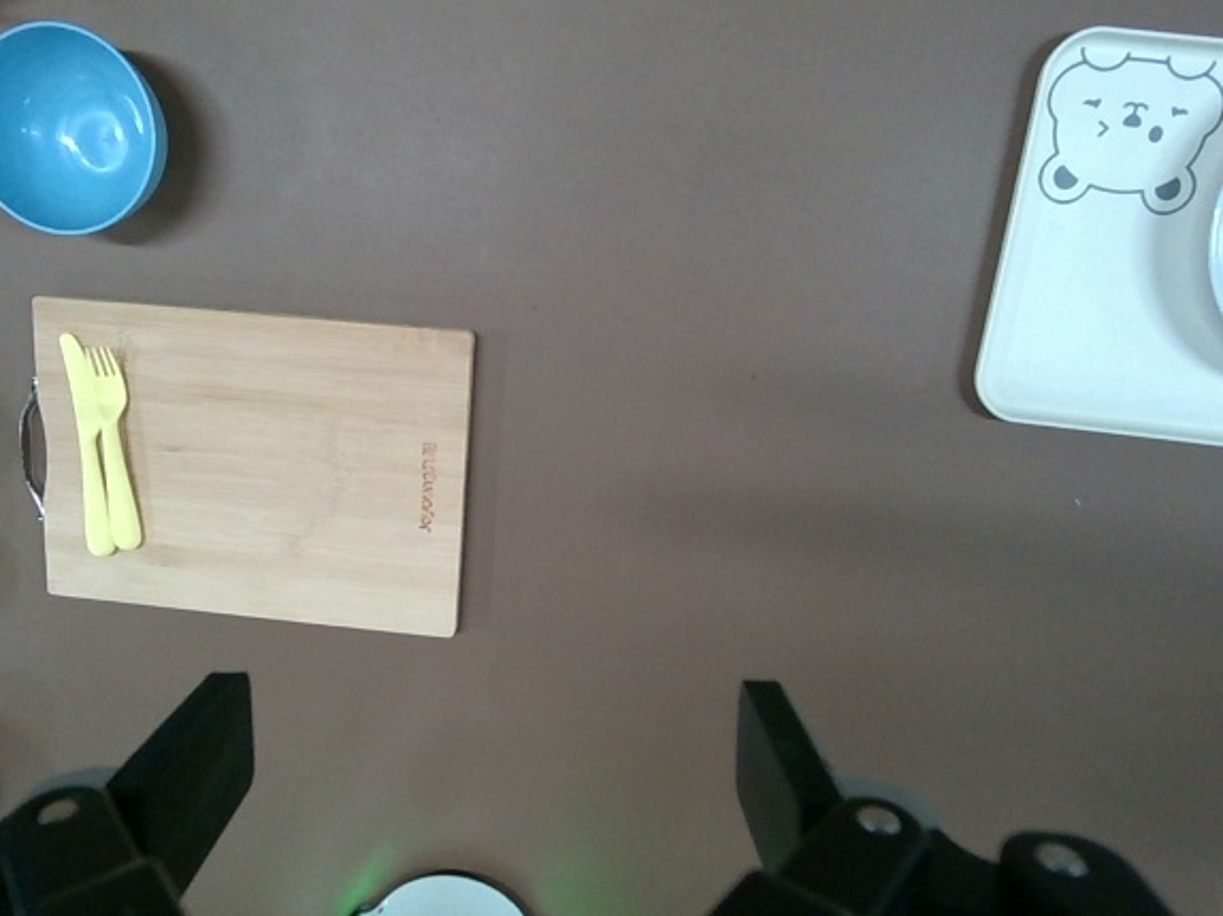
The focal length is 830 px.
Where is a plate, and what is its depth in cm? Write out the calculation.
Pixel: (1102, 339)
Edges: (1096, 430), (1138, 30)
Size in the image = sqrt((1138 - 1096)^2 + (430 - 30)^2) = 402 px
Physical size: about 27.0 cm
Depth = focal length * physical size / size in the image = 830 * 27.0 / 402 = 55.7 cm
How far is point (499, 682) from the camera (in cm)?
65.8
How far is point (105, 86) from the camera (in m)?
0.564
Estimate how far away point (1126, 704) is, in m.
0.632
